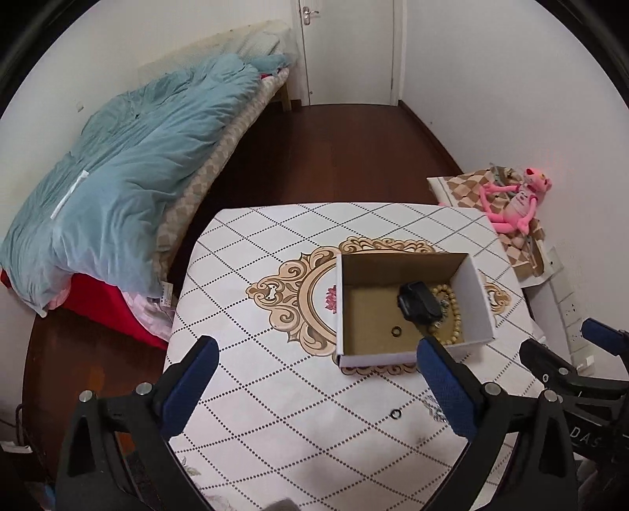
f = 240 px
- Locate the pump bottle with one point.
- I can't find the pump bottle in this picture.
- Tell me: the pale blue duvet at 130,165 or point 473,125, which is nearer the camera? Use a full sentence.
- Comparing how far the pale blue duvet at 130,165 and point 473,125 are from the camera, the nearer is the pale blue duvet at 130,165.
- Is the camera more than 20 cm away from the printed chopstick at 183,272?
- I can't see the printed chopstick here.
